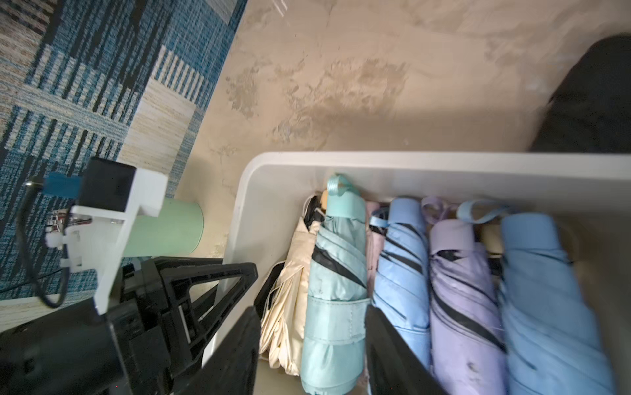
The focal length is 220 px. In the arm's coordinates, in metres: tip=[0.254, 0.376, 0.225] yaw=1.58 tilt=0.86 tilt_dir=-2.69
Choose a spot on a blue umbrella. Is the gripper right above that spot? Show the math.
Blue umbrella: at (403, 267)
Spot straight below the gripper: (372, 294)
Gap right in the picture ~ 0.027 m
Gap up in the picture ~ 0.021 m
Picture right, in the arm's axes = (cos(yaw), sin(yaw)) = (cos(1.58), sin(1.58)) = (-0.009, 1.000)
Picture up, in the arm's axes = (-sin(yaw), cos(yaw)) = (-1.000, -0.009)
Move = gap right * picture right + gap up * picture up = 0.027 * (-0.009, 1.000) + 0.021 * (-1.000, -0.009) = (-0.021, 0.027) m
Goal = tip + move = (0.254, 0.376) + (-0.021, 0.027) = (0.233, 0.403) m
Length of the move = sqrt((-0.021)**2 + 0.027**2) = 0.034 m
Lined up (within 0.02 m)? 0.034 >= 0.02, so no
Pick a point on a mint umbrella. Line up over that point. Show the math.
Mint umbrella: at (338, 274)
Spot straight below the gripper: (372, 294)
Gap right in the picture ~ -0.023 m
Gap up in the picture ~ 0.015 m
Picture right, in the arm's axes = (cos(yaw), sin(yaw)) = (cos(1.58), sin(1.58)) = (-0.009, 1.000)
Picture up, in the arm's axes = (-sin(yaw), cos(yaw)) = (-1.000, -0.009)
Move = gap right * picture right + gap up * picture up = -0.023 * (-0.009, 1.000) + 0.015 * (-1.000, -0.009) = (-0.015, -0.023) m
Goal = tip + move = (0.254, 0.376) + (-0.015, -0.023) = (0.239, 0.353) m
Length of the move = sqrt((-0.015)**2 + (-0.023)**2) = 0.027 m
Lined up before moving (within 0.02 m)? 0.027 >= 0.02, so no
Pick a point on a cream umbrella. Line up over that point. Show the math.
Cream umbrella: at (291, 274)
Spot straight below the gripper: (372, 294)
Gap right in the picture ~ -0.083 m
Gap up in the picture ~ 0.014 m
Picture right, in the arm's axes = (cos(yaw), sin(yaw)) = (cos(1.58), sin(1.58)) = (-0.009, 1.000)
Picture up, in the arm's axes = (-sin(yaw), cos(yaw)) = (-1.000, -0.009)
Move = gap right * picture right + gap up * picture up = -0.083 * (-0.009, 1.000) + 0.014 * (-1.000, -0.009) = (-0.013, -0.083) m
Goal = tip + move = (0.254, 0.376) + (-0.013, -0.083) = (0.241, 0.293) m
Length of the move = sqrt((-0.013)**2 + (-0.083)**2) = 0.084 m
Lined up before moving (within 0.02 m)? 0.084 >= 0.02, so no
